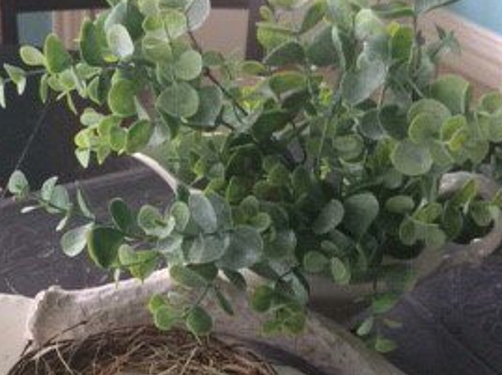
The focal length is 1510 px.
The distance from the point at column 348, row 353 to the white ceramic planter near column 422, row 265 is 2.7in.
Measured in 3D, the distance from the point at column 245, row 111 to the point at column 404, row 342 is 8.6in.
The white ceramic planter near column 422, row 265 appears at a camera distance of 33.6in.
In camera coordinates, the point at column 245, row 111 has a depth of 32.1in.
